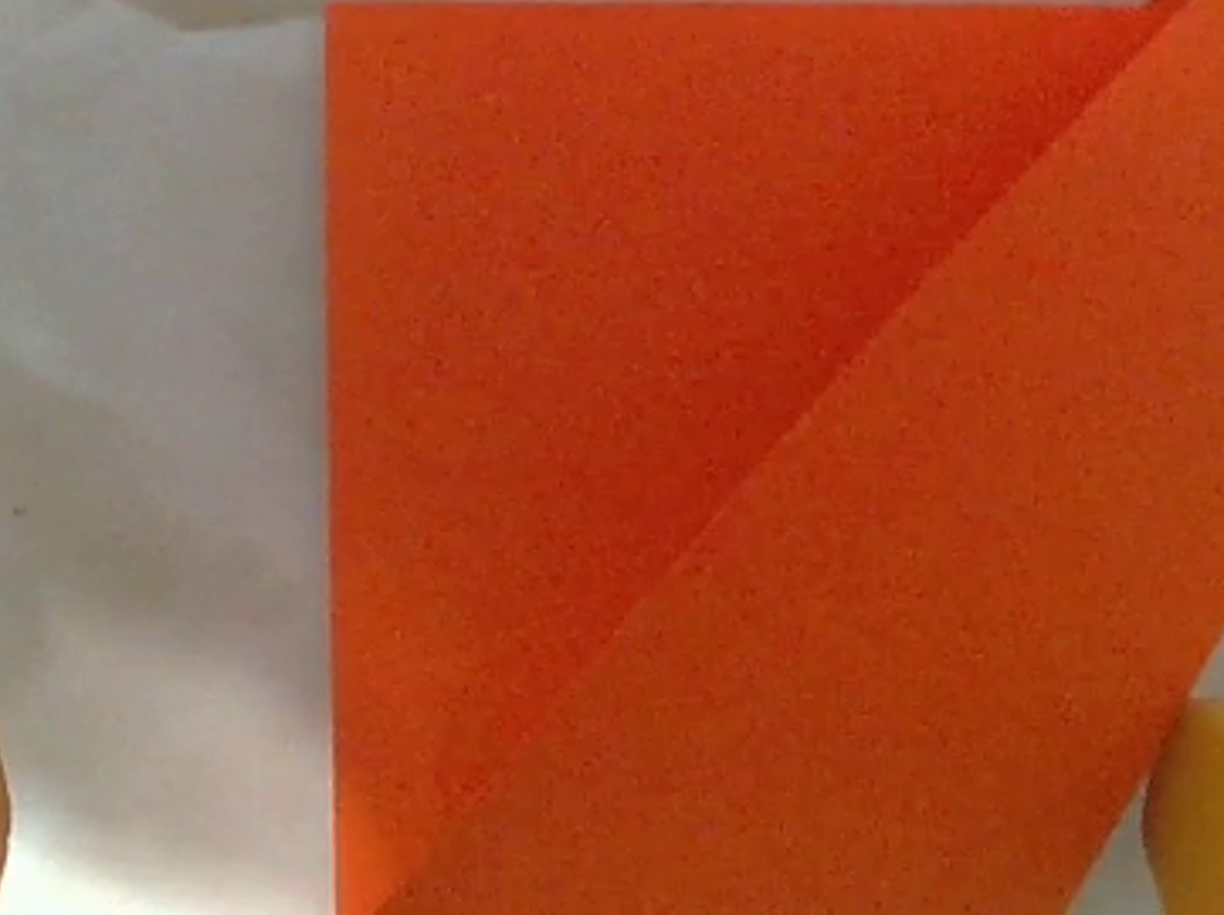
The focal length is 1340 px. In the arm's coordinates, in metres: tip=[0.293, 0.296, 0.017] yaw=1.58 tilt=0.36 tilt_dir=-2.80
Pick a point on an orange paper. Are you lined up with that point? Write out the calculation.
Orange paper: pixel (784, 665)
Spot straight below the gripper: (579, 769)
Offset right in the picture ~ 0.013 m
Offset up in the picture ~ 0.014 m
Picture right, in the arm's axes = (cos(yaw), sin(yaw)) = (cos(1.58), sin(1.58)) = (-0.009, 1.000)
Picture up, in the arm's axes = (-sin(yaw), cos(yaw)) = (-1.000, -0.009)
Move = offset right * picture right + offset up * picture up = 0.013 * (-0.009, 1.000) + 0.014 * (-1.000, -0.009) = (-0.014, 0.013) m
Target = tip + move = (0.293, 0.296) + (-0.014, 0.013) = (0.279, 0.309) m
Distance to move = sqrt((-0.014)**2 + 0.013**2) = 0.019 m
Lined up (within 0.02 m)? 0.019 < 0.02, so yes
